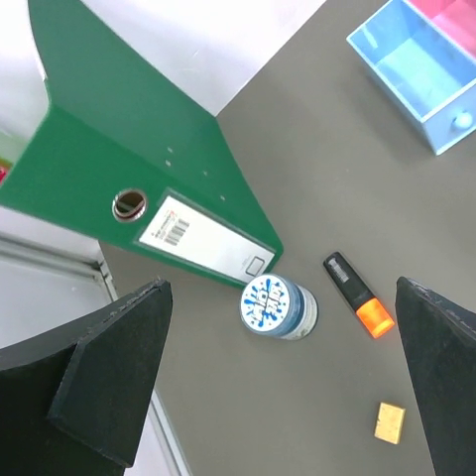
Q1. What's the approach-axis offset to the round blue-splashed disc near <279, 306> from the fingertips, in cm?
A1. 12.1 cm

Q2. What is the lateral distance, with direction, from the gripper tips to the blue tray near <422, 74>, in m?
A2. right by 0.170 m

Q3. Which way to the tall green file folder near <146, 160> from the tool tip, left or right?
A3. left

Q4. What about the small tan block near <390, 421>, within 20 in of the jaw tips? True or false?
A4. true

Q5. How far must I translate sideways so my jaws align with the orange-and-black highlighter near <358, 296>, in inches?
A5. right by 3.3 in

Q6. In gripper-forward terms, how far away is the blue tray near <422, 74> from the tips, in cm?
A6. 37.3 cm

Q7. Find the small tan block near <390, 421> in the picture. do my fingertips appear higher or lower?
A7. higher

